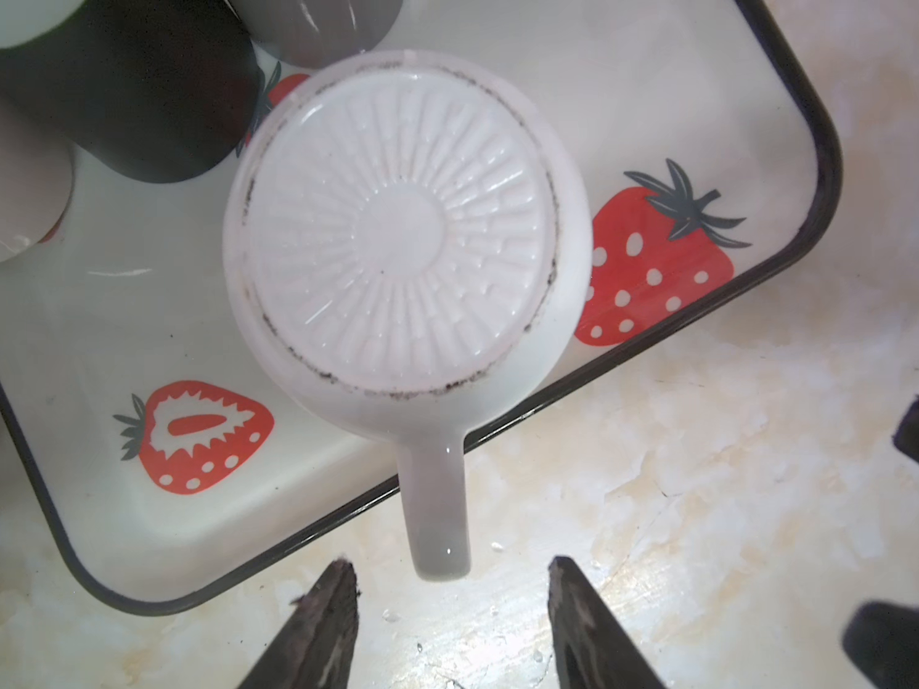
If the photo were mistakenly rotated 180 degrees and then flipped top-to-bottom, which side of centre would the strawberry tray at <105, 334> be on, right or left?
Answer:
Right.
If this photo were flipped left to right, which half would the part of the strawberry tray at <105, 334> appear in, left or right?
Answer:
Right.
